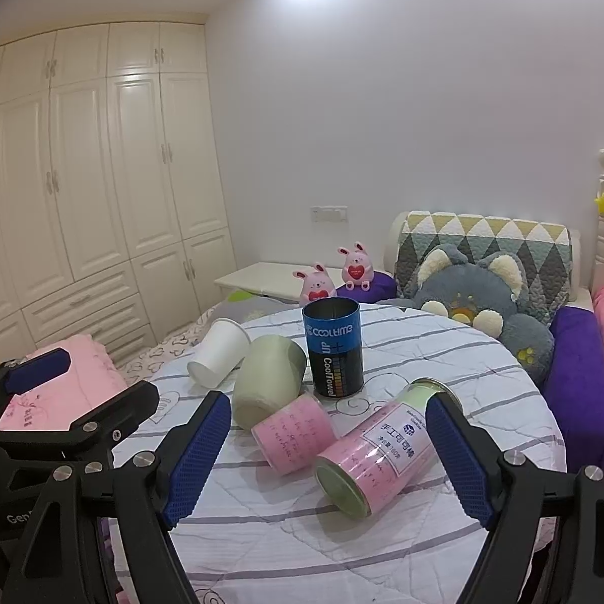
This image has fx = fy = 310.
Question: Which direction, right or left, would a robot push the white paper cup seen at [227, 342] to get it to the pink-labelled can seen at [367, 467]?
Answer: right

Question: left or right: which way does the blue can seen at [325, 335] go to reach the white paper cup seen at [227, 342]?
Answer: left

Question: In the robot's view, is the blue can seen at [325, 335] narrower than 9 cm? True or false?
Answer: true

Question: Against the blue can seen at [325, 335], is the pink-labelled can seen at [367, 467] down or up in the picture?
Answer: down

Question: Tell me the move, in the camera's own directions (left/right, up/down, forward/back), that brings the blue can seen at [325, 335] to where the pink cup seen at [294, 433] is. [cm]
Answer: left 2.7, then down 8.4, then back 7.3

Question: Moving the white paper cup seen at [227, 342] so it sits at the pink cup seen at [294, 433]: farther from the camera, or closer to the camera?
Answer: closer

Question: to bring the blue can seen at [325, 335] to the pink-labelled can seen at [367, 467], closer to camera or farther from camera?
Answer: closer

